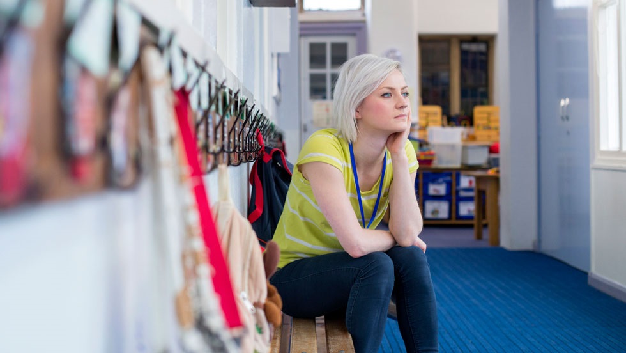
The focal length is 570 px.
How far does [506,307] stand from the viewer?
300 cm

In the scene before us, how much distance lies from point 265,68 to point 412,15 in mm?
4170

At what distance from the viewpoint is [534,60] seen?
16.0 ft

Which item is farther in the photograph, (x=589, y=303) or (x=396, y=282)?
(x=589, y=303)

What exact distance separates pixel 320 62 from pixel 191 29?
745cm

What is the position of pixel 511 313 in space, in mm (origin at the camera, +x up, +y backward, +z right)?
(-691, -2887, 1003)

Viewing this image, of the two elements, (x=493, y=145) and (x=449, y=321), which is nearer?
(x=449, y=321)

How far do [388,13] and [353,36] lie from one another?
119 cm

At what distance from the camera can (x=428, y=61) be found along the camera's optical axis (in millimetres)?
8305

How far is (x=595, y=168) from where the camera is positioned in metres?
3.34

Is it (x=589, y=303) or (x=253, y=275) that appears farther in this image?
(x=589, y=303)

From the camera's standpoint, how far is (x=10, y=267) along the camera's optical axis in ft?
1.44

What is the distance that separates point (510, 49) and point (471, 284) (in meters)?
2.30

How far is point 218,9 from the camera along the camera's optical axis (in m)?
1.78

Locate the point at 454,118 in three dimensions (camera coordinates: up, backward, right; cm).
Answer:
(79, -781, 193)

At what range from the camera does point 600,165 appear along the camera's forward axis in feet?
10.7

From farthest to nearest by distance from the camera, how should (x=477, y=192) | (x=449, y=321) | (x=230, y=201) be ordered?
1. (x=477, y=192)
2. (x=449, y=321)
3. (x=230, y=201)

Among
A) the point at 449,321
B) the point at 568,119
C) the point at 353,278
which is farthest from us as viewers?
the point at 568,119

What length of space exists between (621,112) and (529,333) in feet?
4.47

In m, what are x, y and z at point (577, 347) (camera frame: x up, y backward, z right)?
(-0.70, -2.36, 1.09)

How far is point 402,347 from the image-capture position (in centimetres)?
241

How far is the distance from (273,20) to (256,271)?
3466mm

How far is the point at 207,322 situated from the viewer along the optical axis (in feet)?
1.98
